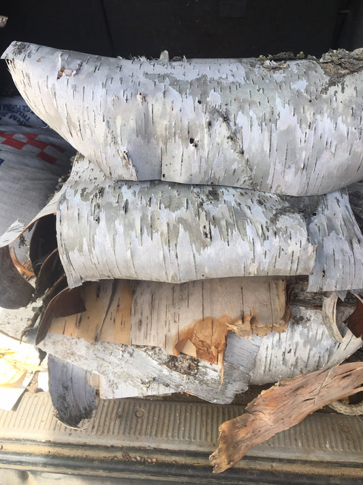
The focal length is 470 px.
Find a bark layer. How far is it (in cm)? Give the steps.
Pixel: (175, 230)
Edges: (56, 224), (314, 246)
Apparent size = √((314 - 56)² + (246 - 224)²) = 259 px
Real size ≈ 32.1 cm
Distance from the camera = focal length · real size / apparent size = 470 · 32.1 / 259 = 58.3 cm
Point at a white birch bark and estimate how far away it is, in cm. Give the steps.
Pixel: (203, 375)
Edges: (42, 348), (358, 348)
Apparent size = 358 - 42 = 316 px
Real size ≈ 50.2 cm
Distance from the camera = focal length · real size / apparent size = 470 · 50.2 / 316 = 74.7 cm
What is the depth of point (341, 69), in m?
0.587
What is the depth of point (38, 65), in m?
0.555
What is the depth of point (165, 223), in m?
0.573
